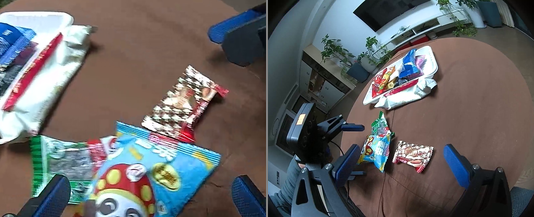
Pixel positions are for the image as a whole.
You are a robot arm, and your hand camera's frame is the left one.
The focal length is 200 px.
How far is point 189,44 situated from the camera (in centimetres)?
24.8

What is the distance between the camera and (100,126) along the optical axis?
8.00 inches

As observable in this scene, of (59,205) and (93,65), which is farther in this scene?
(93,65)

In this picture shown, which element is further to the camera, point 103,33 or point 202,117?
point 103,33

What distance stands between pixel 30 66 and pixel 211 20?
26.1cm

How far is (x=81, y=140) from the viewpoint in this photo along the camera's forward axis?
0.647 feet

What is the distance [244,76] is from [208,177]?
132 mm

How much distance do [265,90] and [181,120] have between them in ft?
0.408

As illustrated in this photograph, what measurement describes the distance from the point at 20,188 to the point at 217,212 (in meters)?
0.196

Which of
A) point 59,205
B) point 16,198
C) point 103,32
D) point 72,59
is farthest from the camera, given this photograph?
point 103,32

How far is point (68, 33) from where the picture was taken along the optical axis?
219 mm

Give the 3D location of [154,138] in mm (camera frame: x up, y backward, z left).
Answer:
(-23, -153, -16)

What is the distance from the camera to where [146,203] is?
13.0 cm

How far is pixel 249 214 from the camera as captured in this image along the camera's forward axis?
3.02 inches

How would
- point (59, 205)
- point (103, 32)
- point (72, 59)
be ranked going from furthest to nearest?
point (103, 32)
point (72, 59)
point (59, 205)

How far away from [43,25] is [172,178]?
26.7 cm

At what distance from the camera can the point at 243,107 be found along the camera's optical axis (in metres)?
0.193

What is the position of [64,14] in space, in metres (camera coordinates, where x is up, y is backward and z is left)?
(0.125, -0.235, 0.093)

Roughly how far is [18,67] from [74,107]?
0.100 m

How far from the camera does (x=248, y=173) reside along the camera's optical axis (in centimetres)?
15.8

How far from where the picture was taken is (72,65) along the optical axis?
0.760ft

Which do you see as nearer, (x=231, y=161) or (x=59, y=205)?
(x=59, y=205)

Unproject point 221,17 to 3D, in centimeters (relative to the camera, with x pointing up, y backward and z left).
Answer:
(14.7, -27.1, -13.8)
